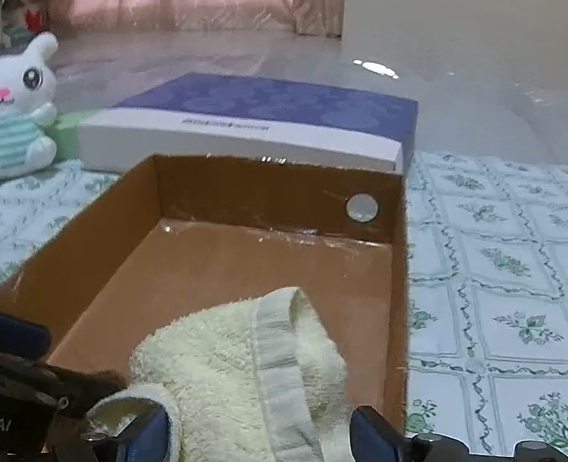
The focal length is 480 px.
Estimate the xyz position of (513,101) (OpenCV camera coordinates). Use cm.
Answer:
(51.0, -30.2, 95.8)

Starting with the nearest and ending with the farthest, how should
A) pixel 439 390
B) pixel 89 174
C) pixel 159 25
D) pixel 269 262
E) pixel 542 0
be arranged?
pixel 439 390 → pixel 269 262 → pixel 89 174 → pixel 542 0 → pixel 159 25

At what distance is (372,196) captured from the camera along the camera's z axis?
38.1 cm

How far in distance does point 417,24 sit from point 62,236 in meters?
1.150

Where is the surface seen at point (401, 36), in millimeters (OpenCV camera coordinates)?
(313, -527, 1181)

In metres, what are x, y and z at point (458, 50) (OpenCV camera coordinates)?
(0.469, -0.497, 1.169)

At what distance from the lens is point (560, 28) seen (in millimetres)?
1081

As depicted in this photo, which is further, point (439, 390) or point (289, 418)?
point (439, 390)

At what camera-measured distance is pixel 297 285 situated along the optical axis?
1.122 feet

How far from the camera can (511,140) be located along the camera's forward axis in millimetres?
699

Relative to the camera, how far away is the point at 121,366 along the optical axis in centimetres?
26.7

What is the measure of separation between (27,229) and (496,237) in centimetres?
44.2

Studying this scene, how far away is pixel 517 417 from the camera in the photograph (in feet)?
0.775

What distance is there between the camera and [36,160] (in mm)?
507

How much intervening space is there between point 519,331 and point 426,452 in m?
0.248

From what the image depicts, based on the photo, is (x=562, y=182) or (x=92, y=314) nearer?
(x=92, y=314)

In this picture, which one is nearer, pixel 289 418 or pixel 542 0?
pixel 289 418

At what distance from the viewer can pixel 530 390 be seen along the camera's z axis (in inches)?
10.01

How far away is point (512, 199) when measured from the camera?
1.602 feet

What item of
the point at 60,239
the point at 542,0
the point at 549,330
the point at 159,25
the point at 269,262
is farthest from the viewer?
the point at 159,25

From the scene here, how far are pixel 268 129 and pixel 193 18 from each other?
1708 millimetres

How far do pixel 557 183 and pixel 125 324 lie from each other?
1.765ft

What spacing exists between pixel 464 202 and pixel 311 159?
0.559ft
